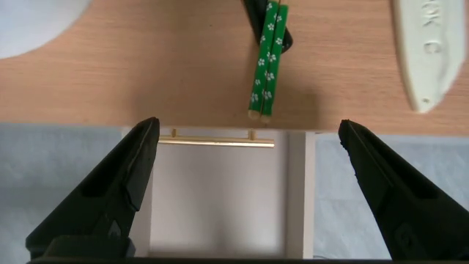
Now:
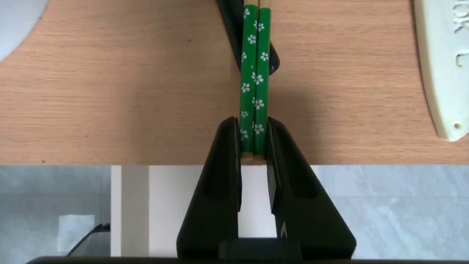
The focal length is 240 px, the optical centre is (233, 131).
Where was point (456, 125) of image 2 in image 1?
[425, 100]
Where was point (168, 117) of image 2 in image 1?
[190, 87]
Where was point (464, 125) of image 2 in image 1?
[432, 100]
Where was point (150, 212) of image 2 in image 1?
[152, 203]
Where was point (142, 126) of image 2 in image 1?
[168, 93]
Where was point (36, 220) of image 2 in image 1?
[36, 213]
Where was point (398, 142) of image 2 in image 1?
[379, 114]
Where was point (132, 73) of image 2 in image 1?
[162, 50]
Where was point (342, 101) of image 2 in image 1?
[334, 79]
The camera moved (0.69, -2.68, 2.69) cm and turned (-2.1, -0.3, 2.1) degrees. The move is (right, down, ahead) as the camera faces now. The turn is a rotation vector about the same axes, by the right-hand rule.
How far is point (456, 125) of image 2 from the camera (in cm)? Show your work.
Match in image 1: (425, 100)
Lens distortion: small
Corrected for the turn = (425, 100) rotated by (2.1, 0.3, -2.1) degrees = (427, 84)
Shift in y = 84 − 125 = -41 px
Pixels from centre = 84 − 131 = -47 px
Depth = (focal length × move down − pixels from centre × move ahead) ÷ shift = (240 × (-2.68) − (-47) × 2.69) ÷ (-41) = (-643.2 − (-126.43)) ÷ (-41) = -516.77 ÷ (-41) = 12.6 cm
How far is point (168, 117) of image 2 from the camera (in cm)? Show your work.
Match in image 1: (190, 87)
Lens distortion: small
Corrected for the turn = (190, 87) rotated by (2.1, 0.3, -2.1) degrees = (189, 79)
Shift in y = 79 − 117 = -38 px
Pixels from centre = 79 − 131 = -52 px
Depth = (focal length × move down − pixels from centre × move ahead) ÷ shift = (240 × (-2.68) − (-52) × 2.69) ÷ (-38) = (-643.2 − (-139.88)) ÷ (-38) = -503.32 ÷ (-38) = 13.2 cm
